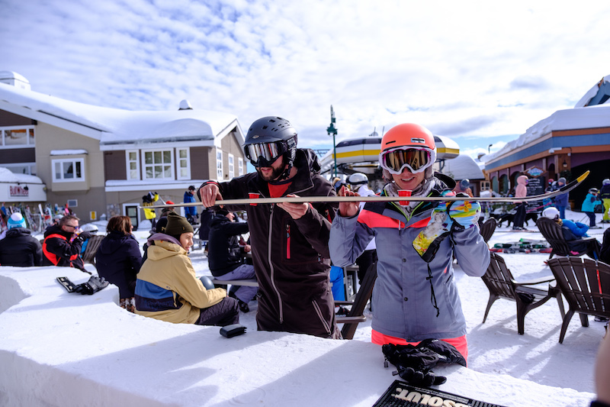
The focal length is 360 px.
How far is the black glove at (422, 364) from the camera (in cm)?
145.8
